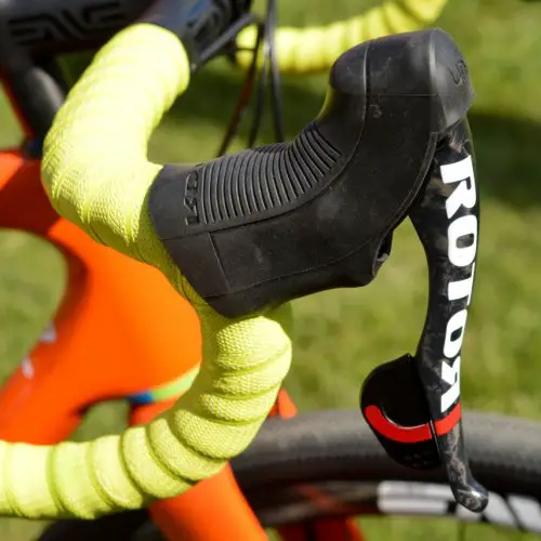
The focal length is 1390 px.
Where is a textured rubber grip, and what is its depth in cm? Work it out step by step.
Position in the image: (318, 181)
Edges: (192, 285), (464, 64)
Apparent span = √((464 - 192)² + (285 - 64)²) = 350 px
True span ≈ 11.6 cm
Depth = focal length × true span / apparent span = 1390 × 11.6 / 350 = 46.1 cm
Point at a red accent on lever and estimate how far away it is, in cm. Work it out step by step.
Position in the image: (410, 431)
Edges: (369, 423), (454, 425)
Apparent span = √((454 - 369)² + (425 - 423)²) = 85 px
True span ≈ 3.2 cm
Depth = focal length × true span / apparent span = 1390 × 3.2 / 85 = 52.3 cm
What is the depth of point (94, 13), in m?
0.600
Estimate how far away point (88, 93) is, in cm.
51.7
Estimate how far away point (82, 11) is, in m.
0.598
